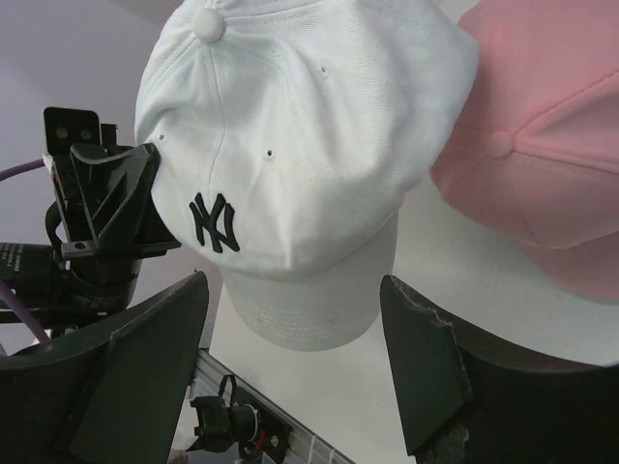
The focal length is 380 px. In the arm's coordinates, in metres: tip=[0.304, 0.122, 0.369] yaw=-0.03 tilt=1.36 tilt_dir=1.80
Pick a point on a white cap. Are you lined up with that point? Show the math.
White cap: pixel (291, 145)
Where the gripper would land if lowered straight down: (584, 337)
Gap right in the image ≈ -0.021 m
Gap up in the image ≈ 0.078 m
Image right, in the arm's axes = (cos(yaw), sin(yaw)) = (cos(-0.03), sin(-0.03)) = (1.000, -0.030)
Image up, in the arm's axes = (-sin(yaw), cos(yaw)) = (0.030, 1.000)
Move = gap right × image right + gap up × image up = -0.021 × (1.000, -0.030) + 0.078 × (0.030, 1.000) = (-0.019, 0.079) m
Goal = tip + move = (0.304, 0.122) + (-0.019, 0.079) = (0.285, 0.201) m
Distance to move = √((-0.019)² + 0.079²) = 0.081 m
Lined up (within 0.02 m)? 0.081 ≥ 0.02, so no
